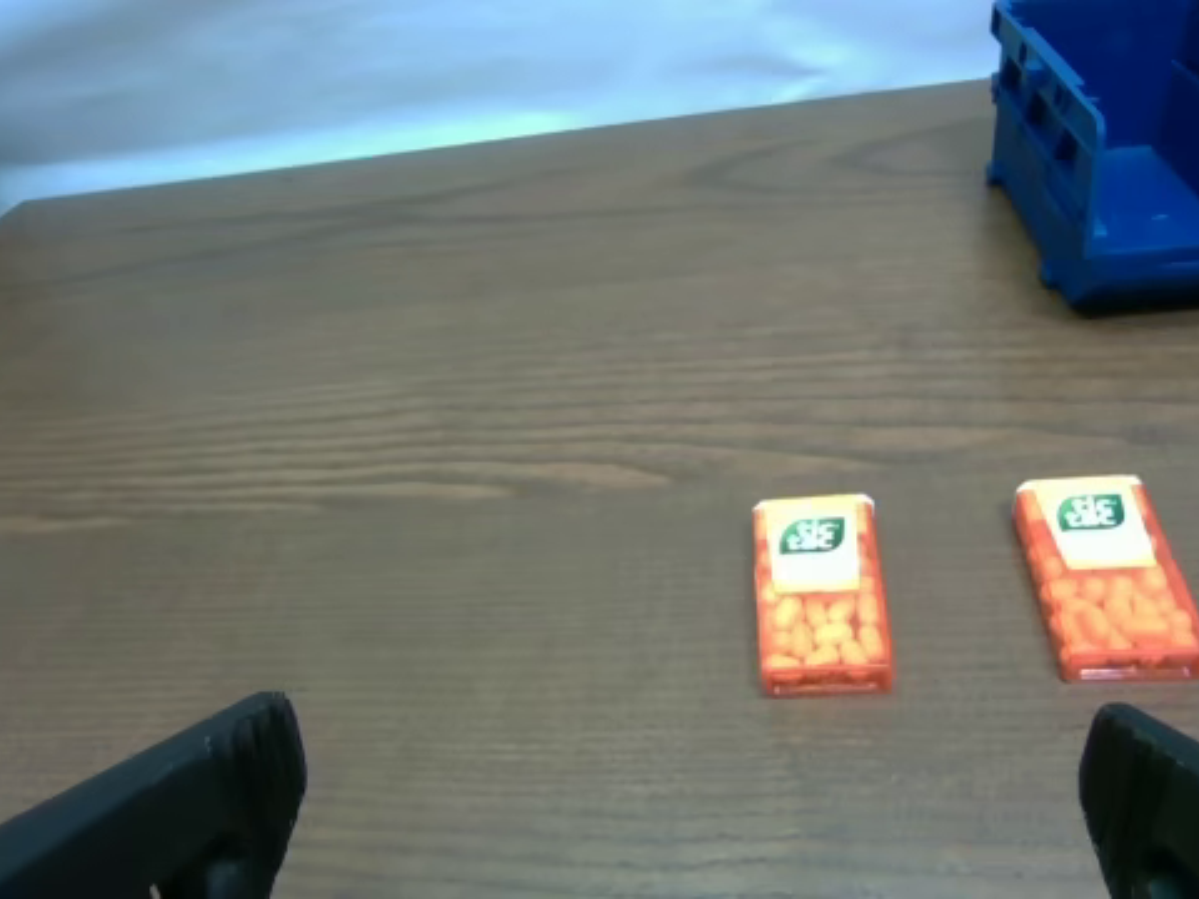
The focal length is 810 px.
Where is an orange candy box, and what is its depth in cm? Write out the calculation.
Location: (1122, 615)
Opposite edges: (1041, 602), (1172, 561)
Span in the image = √((1172 − 1041)² + (602 − 561)²) = 137 px
Real span ≈ 3.9 cm
Depth = focal length × real span ÷ span in the image = 810 × 3.9 ÷ 137 = 23.1 cm
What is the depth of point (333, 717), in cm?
24.5
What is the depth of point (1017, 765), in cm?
20.6
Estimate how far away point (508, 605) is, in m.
0.267
